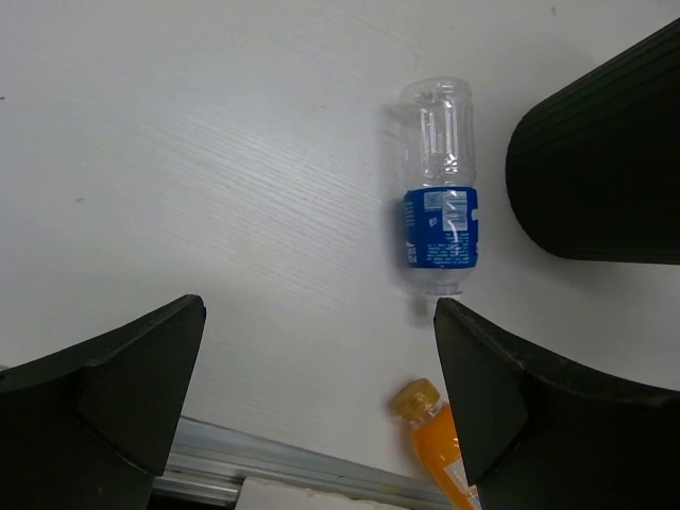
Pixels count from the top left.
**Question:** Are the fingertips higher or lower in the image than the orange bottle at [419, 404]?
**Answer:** Higher

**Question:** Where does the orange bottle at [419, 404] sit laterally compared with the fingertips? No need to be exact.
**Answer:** Right by 8cm

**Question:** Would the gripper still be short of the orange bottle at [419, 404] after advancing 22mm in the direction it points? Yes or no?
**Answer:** Yes

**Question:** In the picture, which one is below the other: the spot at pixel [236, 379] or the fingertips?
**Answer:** The spot at pixel [236, 379]

